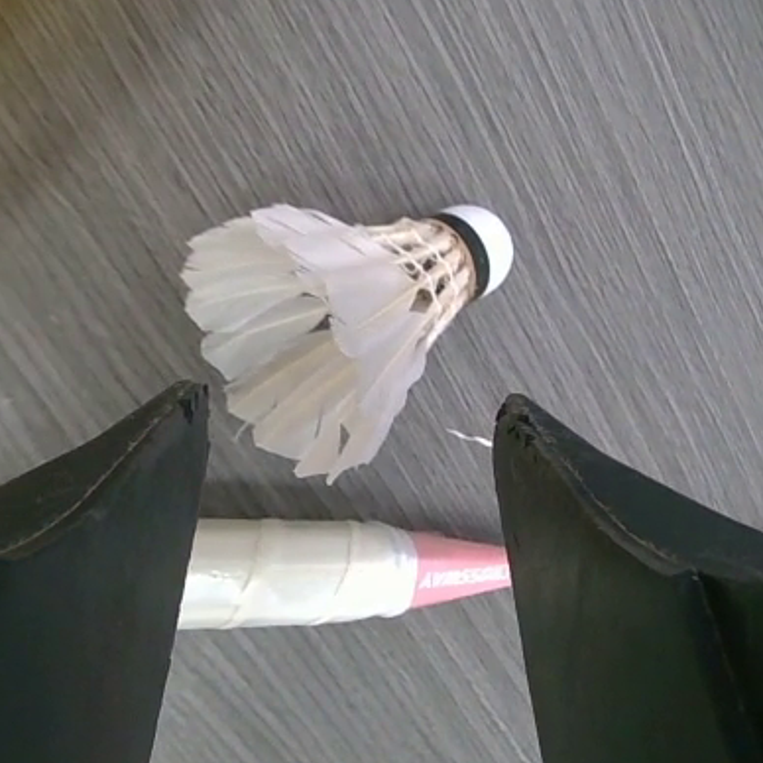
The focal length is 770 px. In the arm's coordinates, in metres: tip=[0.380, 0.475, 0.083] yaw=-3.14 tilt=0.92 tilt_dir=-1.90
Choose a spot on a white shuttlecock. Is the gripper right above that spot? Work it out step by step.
White shuttlecock: pixel (282, 317)
Spot straight below the gripper: (261, 374)
Offset right in the image: about 0.005 m
Offset up in the image: about 0.015 m
Image right, in the arm's axes = (cos(yaw), sin(yaw)) = (cos(-3.14), sin(-3.14)) = (-1.000, -0.002)
Image up, in the arm's axes = (-sin(yaw), cos(yaw)) = (0.002, -1.000)
Move = offset right * image right + offset up * image up = 0.005 * (-1.000, -0.002) + 0.015 * (0.002, -1.000) = (-0.005, -0.015) m
New position = tip + move = (0.380, 0.475) + (-0.005, -0.015) = (0.375, 0.460) m
Length of the move = sqrt((-0.005)^2 + (-0.015)^2) = 0.016 m
Lined up (within 0.02 m)? 0.016 < 0.02, so yes
